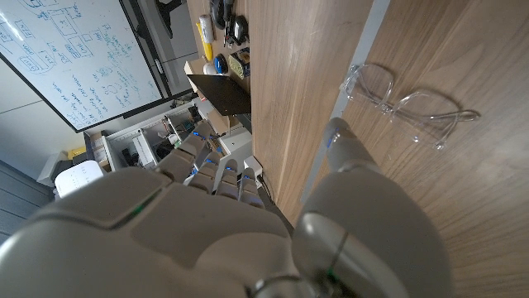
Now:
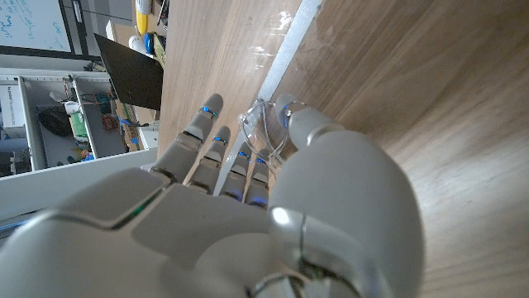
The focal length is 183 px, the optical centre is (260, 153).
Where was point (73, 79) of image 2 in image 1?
[167, 117]
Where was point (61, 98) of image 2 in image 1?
[164, 134]
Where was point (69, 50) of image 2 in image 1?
[160, 97]
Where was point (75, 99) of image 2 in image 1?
[173, 132]
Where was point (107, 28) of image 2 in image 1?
[186, 67]
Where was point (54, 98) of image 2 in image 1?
[160, 136]
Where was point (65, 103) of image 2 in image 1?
[168, 137]
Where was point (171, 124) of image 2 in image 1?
[264, 118]
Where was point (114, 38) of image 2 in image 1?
[192, 72]
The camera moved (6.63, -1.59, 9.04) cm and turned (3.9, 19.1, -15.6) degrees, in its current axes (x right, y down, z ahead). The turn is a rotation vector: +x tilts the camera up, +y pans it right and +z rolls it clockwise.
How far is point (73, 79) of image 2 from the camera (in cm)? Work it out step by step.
Match in image 1: (167, 117)
Lens distortion: small, but non-square pixels can throw off triangulation
Estimated depth ≈ 167.2 cm
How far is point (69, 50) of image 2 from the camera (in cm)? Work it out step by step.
Match in image 1: (160, 97)
Lens distortion: small, but non-square pixels can throw off triangulation
Estimated depth ≈ 152.3 cm
